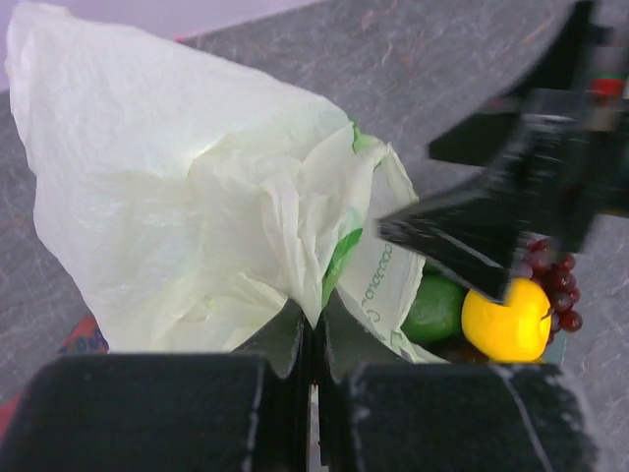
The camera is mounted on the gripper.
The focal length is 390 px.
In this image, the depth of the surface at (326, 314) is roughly 10.6 centimetres.
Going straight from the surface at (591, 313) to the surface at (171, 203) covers 49.2 centimetres.
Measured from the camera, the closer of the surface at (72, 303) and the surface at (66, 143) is the surface at (66, 143).
